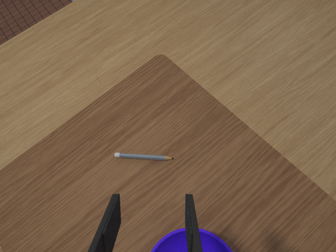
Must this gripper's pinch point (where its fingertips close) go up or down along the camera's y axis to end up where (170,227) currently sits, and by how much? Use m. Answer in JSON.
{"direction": "down", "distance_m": 0.075}

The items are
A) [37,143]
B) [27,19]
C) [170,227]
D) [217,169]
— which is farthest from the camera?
[27,19]

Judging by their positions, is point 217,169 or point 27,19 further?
point 27,19

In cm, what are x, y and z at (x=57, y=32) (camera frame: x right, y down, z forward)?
(-22.1, -18.7, 50.4)

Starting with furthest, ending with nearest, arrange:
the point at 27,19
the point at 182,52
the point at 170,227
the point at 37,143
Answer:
the point at 27,19 → the point at 182,52 → the point at 37,143 → the point at 170,227

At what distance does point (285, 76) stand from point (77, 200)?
1.152ft

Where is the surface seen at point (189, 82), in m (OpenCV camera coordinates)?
(0.035, -0.070, 0.403)

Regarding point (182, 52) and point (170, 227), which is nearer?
point (170, 227)

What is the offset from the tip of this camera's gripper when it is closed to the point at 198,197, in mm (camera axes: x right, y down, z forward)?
(48, 41, 168)

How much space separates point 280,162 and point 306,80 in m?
0.137

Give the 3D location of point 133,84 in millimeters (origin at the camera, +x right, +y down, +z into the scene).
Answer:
(-57, -69, 418)

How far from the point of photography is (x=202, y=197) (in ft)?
1.057

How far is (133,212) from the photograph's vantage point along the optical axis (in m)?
0.326

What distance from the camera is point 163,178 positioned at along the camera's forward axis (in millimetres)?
340

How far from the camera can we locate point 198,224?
30.8 cm

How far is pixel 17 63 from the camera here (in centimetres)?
48.1

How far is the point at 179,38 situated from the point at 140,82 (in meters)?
0.111

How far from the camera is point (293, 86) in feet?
1.224

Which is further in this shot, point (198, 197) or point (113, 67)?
point (113, 67)

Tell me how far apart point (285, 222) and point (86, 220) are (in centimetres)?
24.8

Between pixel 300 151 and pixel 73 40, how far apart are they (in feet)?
1.430

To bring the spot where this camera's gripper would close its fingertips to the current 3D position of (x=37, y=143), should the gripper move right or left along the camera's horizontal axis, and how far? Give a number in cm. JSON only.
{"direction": "left", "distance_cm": 19.5}

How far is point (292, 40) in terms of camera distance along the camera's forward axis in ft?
1.346

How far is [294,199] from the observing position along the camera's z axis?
305mm

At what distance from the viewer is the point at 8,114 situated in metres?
0.429

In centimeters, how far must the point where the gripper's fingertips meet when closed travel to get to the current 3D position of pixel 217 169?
19.5

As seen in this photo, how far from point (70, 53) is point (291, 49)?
0.385 m
